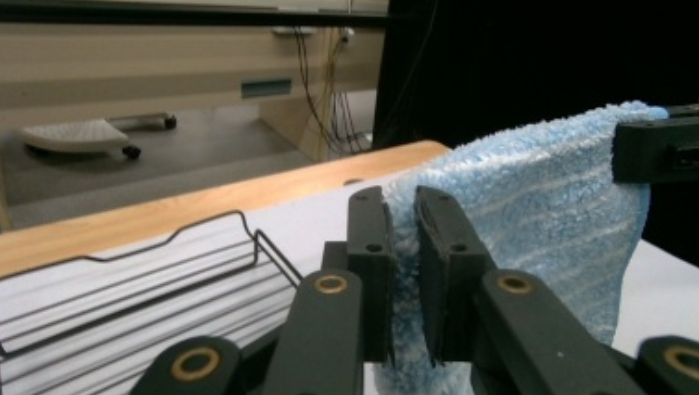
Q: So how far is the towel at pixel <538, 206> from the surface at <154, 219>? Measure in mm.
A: Roughly 443 mm.
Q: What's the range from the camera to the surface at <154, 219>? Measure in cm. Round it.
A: Roughly 47 cm.
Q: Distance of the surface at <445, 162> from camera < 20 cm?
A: Yes.
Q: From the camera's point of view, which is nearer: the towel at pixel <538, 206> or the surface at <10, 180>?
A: The towel at pixel <538, 206>.
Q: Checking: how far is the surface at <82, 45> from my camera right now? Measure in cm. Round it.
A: Roughly 116 cm.
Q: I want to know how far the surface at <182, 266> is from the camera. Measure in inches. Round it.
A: Roughly 15 in.
